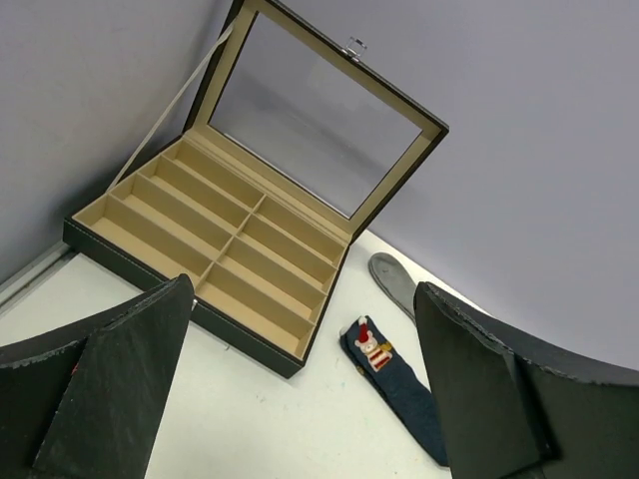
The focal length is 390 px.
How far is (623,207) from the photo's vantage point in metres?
0.635

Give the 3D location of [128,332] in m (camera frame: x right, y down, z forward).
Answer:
(-0.049, 0.024, 0.101)

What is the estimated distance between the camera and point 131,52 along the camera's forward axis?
0.411 metres

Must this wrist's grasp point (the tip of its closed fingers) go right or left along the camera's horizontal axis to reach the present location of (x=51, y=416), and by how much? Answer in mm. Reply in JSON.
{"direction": "left", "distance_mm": 44}

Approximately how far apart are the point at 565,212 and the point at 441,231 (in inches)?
8.31

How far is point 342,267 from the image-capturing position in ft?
2.310

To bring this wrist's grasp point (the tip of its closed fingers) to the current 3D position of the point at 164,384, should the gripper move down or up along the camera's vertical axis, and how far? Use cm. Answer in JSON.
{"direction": "down", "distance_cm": 2.8}

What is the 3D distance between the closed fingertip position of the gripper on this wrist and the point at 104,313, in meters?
0.068

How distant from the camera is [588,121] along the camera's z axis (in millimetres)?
577

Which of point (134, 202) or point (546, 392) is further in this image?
point (134, 202)

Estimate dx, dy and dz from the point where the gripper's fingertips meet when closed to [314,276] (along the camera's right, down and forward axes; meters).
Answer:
(-0.001, 0.040, 0.497)

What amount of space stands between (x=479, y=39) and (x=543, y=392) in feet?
2.021

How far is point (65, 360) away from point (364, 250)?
701 mm

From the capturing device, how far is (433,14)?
554 millimetres

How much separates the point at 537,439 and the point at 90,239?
0.509 m

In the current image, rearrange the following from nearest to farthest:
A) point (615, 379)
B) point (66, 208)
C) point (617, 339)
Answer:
point (615, 379), point (66, 208), point (617, 339)

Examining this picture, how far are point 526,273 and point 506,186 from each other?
0.202m

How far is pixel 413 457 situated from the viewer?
545mm

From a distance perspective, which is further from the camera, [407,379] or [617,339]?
[617,339]

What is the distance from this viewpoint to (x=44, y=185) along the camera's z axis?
0.410 metres

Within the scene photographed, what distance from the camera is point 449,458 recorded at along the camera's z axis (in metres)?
0.112

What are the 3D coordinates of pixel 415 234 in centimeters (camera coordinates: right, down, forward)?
(19.7, -1.6, 78.8)

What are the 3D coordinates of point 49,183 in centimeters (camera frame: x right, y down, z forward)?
(-28.9, -6.3, 41.5)

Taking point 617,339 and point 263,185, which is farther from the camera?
point 617,339

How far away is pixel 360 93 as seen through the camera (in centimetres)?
59.5

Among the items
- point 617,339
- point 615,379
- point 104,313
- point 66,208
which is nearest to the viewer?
point 615,379

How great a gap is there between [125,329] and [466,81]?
0.628 meters
